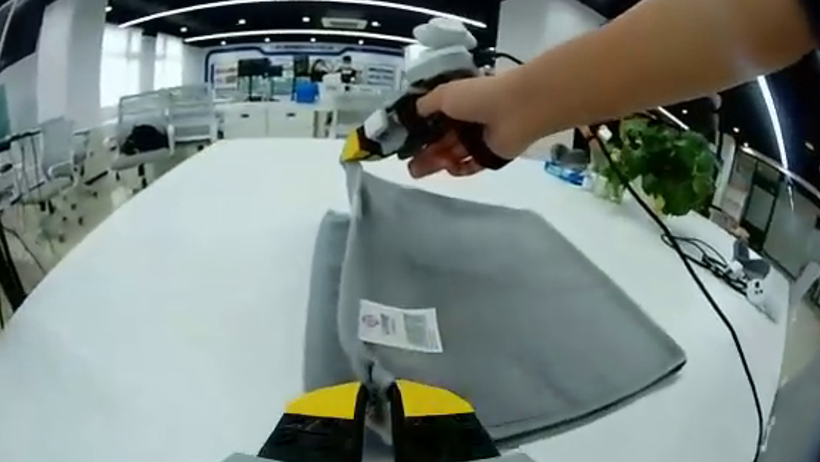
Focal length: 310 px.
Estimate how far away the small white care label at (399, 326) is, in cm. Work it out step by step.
Real span ≈ 6.1 cm
Edges: (359, 321), (438, 331)
Apparent span = √((438 − 359)² + (331 − 321)²) = 80 px
Distance = focal length × real span ÷ apparent span = 310 × 6.1 ÷ 80 = 23.6 cm
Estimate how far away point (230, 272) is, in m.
0.281
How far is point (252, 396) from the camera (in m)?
0.167
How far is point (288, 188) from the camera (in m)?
0.522
